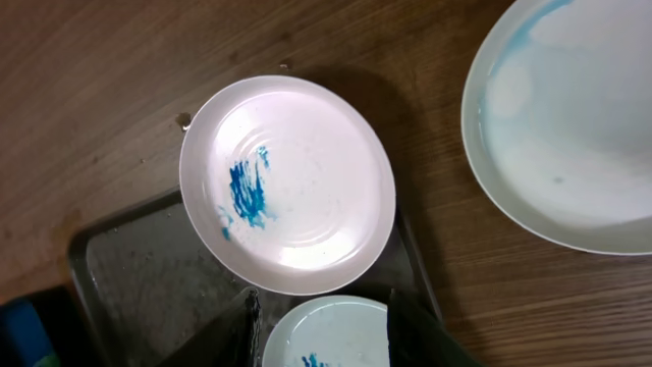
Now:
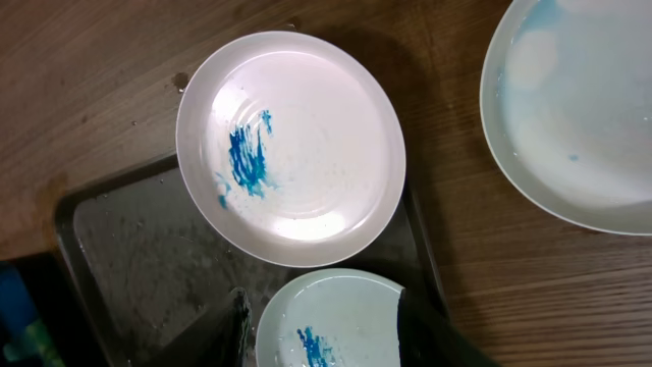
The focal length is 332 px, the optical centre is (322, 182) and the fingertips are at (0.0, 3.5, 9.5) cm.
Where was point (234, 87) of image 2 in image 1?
[233, 125]
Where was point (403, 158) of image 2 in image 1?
[393, 186]
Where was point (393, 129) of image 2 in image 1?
[381, 159]
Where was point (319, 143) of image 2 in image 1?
[314, 175]
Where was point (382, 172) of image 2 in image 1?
[374, 200]
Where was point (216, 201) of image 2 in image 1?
[219, 233]
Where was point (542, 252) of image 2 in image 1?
[536, 273]
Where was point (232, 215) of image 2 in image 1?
[235, 246]
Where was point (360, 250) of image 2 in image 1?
[358, 276]
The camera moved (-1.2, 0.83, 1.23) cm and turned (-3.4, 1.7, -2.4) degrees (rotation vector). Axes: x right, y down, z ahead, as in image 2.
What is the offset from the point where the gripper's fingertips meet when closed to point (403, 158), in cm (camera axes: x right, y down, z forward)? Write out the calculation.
Match in image 1: (393, 186)
Lens distortion: small
Without the rotation = (393, 186) rotated by (3.4, -1.7, 2.4) degrees = (383, 169)
Shift in x = 383 − 403 = -20 px
Pixels from centre = 383 − 322 = 61 px
Depth = (focal length × move right − pixels from centre × move ahead) ÷ shift = (332 × (-1.2) − 61 × 1.23) ÷ (-20) = (-398.4 − 75.03) ÷ (-20) = -473.43 ÷ (-20) = 23.7 cm
Right of the camera = (x − centre x) × depth ÷ focal length = (403 − 322) × 23.7 ÷ 332 = 5.8 cm
Down from the camera = (y − centre y) × depth ÷ focal length = (158 − 182) × 23.7 ÷ 332 = -1.7 cm
Offset = (right, down, depth) − fingertips = (5.8, -1.7, 23.7) − (0.0, 3.5, 9.5) = (5.8, -5.2, 14.2) cm
Between the fingers? no
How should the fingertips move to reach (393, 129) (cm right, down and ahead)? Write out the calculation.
Match in image 1: (381, 159)
Lens distortion: small
Without the rotation = (381, 159) rotated by (3.4, -1.7, 2.4) degrees = (373, 142)
Shift in x = 373 − 393 = -20 px
Pixels from centre = 373 − 322 = 51 px
Depth = (focal length × move right − pixels from centre × move ahead) ÷ shift = (332 × (-1.2) − 51 × 1.23) ÷ (-20) = (-398.4 − 62.73) ÷ (-20) = -461.13 ÷ (-20) = 23.1 cm
Right of the camera = (x − centre x) × depth ÷ focal length = (393 − 322) × 23.1 ÷ 332 = 4.9 cm
Down from the camera = (y − centre y) × depth ÷ focal length = (129 − 182) × 23.1 ÷ 332 = -3.7 cm
Offset = (right, down, depth) − fingertips = (4.9, -3.7, 23.1) − (0.0, 3.5, 9.5) = (4.9, -7.2, 13.6) cm
Between the fingers? no
